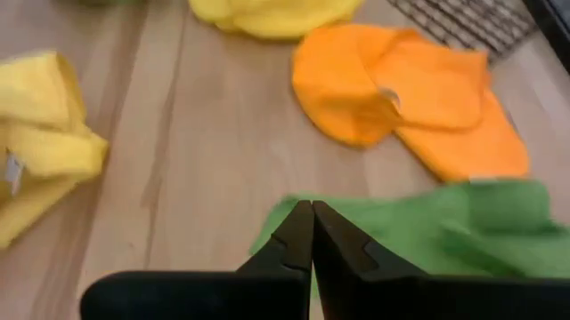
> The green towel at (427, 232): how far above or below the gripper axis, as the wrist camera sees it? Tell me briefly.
Looks like 82 millimetres down.
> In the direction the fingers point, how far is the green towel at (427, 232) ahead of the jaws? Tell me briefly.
About 104 millimetres.
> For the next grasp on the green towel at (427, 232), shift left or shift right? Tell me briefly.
Right, I think.
